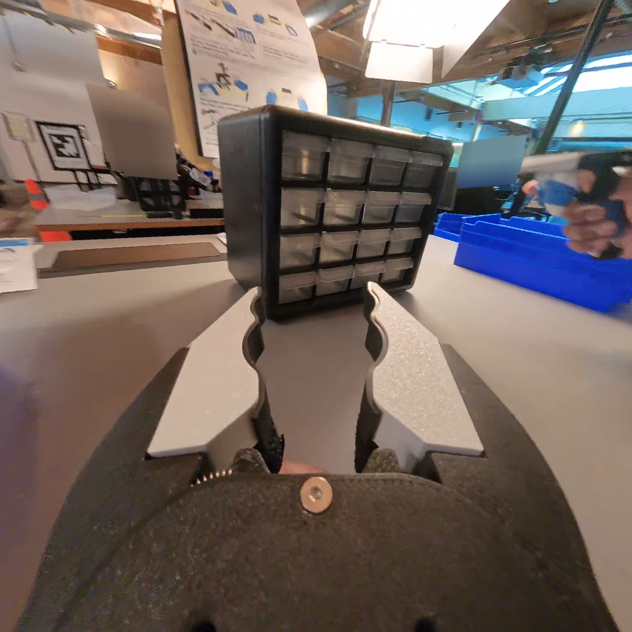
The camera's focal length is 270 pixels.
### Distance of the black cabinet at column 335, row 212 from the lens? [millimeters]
~311 mm

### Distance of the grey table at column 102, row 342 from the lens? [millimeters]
~270 mm

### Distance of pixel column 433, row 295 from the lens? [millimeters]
~446 mm

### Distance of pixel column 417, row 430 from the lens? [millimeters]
~65 mm

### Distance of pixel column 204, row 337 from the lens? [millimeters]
~96 mm

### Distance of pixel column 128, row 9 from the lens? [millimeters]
~4101 mm

